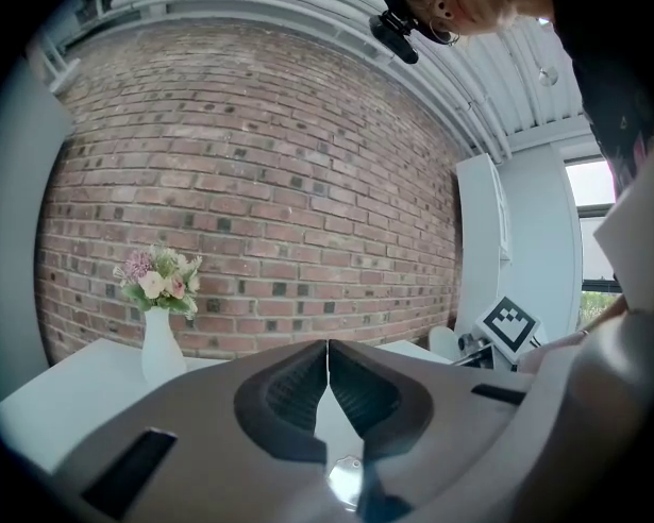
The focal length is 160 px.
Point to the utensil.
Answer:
(344, 481)

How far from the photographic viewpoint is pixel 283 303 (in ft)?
1.657

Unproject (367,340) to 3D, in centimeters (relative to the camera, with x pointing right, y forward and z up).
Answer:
(17.8, 65.6, -35.0)

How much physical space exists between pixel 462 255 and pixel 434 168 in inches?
27.87

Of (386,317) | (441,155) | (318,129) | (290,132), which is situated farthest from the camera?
(441,155)

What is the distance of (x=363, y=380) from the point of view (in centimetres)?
6.5

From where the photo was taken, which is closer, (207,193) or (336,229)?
(207,193)

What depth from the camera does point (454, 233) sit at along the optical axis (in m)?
1.007

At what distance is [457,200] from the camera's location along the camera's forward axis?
1061mm

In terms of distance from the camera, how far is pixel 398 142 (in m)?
0.751

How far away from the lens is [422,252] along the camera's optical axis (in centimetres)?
81.7

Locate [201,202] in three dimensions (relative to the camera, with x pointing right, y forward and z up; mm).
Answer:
(-375, 394, 177)

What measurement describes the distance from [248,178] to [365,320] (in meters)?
0.691

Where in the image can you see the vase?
(158, 350)

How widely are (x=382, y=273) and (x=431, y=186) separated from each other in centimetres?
71.1

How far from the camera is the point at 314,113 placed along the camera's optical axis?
0.539 m

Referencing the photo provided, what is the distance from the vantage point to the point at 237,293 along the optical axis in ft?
1.462

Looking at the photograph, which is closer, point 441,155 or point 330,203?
point 330,203

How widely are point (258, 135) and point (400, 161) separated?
27.99 inches
